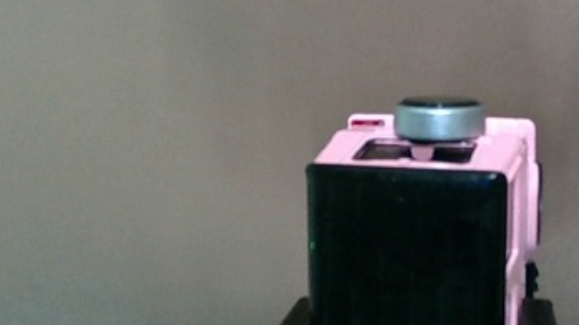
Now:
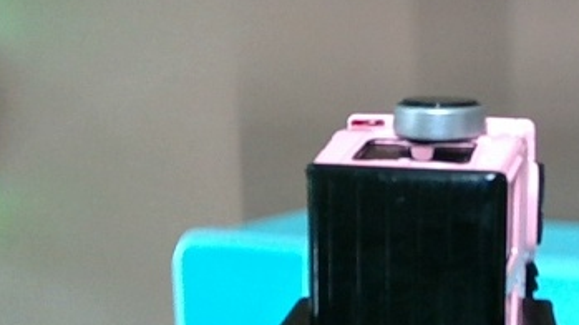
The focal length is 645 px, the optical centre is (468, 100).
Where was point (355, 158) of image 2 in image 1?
moved
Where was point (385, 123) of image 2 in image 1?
moved
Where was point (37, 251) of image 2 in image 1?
out of view
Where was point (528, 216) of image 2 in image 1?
moved
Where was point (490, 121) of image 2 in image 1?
moved
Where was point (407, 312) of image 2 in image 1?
moved
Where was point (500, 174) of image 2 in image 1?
moved
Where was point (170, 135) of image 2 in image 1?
out of view
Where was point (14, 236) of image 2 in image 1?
out of view
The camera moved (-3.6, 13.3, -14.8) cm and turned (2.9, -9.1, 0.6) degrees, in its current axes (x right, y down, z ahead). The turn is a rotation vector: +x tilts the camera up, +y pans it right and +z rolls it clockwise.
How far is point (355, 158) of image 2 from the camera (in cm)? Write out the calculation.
Match in image 1: it moved, so can't triangulate
Depth by eye ≈ 14.2 cm
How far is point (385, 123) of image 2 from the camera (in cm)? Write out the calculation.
Match in image 1: it moved, so can't triangulate
Depth by eye ≈ 17.3 cm
